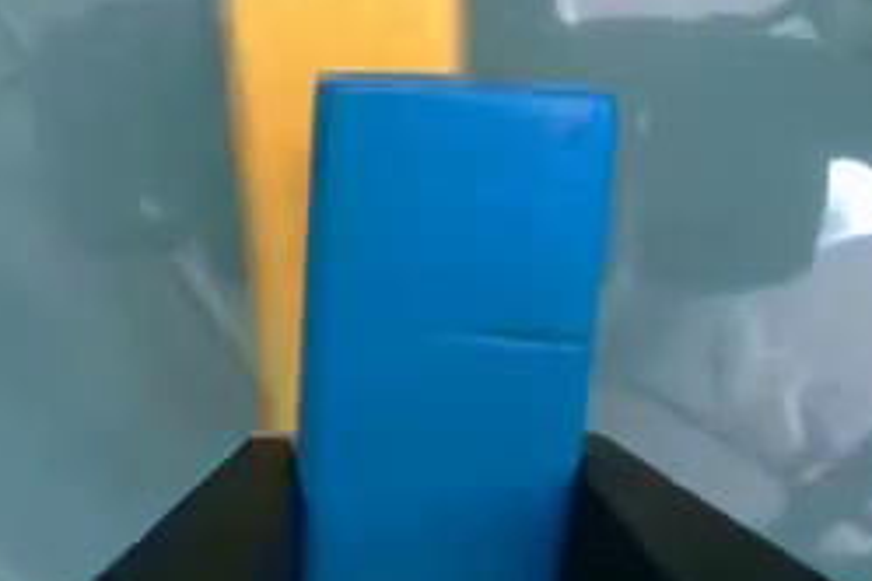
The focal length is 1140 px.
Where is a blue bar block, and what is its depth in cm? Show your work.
Position in the image: (460, 204)
Edges: (303, 479), (569, 499)
Size in the image = √((569 − 303)² + (499 − 479)²) = 267 px
Real size ≈ 2.2 cm
Distance = focal length × real size / size in the image = 1140 × 2.2 / 267 = 9.4 cm
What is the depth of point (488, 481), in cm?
9.5
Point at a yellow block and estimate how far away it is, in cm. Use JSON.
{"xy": [365, 15], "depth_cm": 11.9}
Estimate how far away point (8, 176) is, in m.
0.14
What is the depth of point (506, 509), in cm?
9.6
